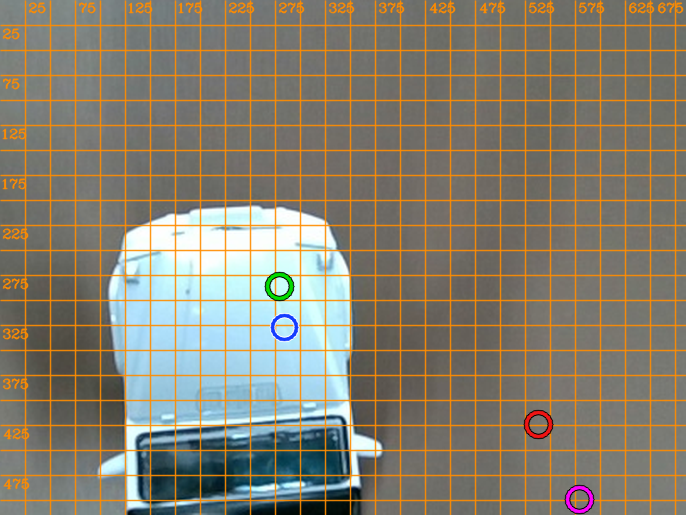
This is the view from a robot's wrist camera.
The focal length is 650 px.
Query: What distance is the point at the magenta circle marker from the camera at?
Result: About 18.3 cm.
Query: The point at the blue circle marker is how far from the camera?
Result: About 12.6 cm.
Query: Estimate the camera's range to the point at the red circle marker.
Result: About 17.8 cm.
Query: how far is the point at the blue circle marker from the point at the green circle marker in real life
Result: About 0.8 cm.
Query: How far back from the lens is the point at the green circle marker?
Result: About 12.7 cm.
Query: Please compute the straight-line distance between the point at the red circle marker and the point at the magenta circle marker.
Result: About 2.7 cm.
